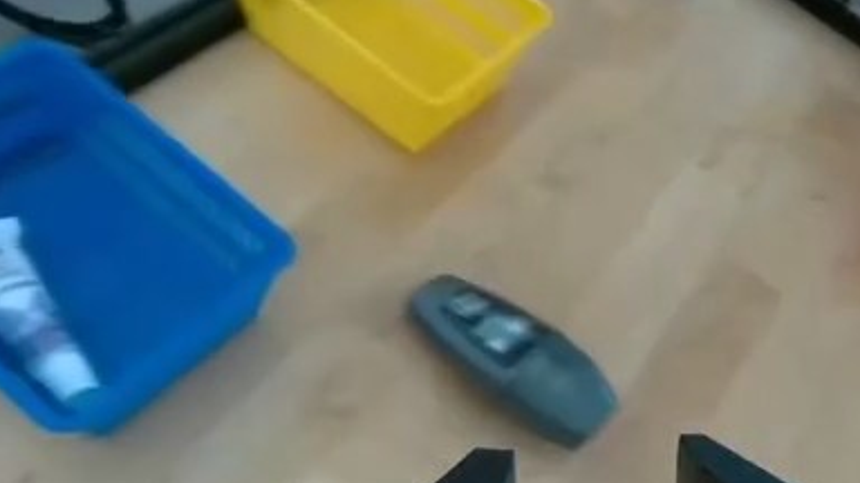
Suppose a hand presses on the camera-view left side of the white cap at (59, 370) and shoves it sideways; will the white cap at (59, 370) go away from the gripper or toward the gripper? toward the gripper
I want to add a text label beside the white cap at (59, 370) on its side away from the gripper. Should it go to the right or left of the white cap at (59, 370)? left
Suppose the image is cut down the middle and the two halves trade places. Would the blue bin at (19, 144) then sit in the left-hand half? no
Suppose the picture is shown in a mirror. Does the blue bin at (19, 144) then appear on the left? no
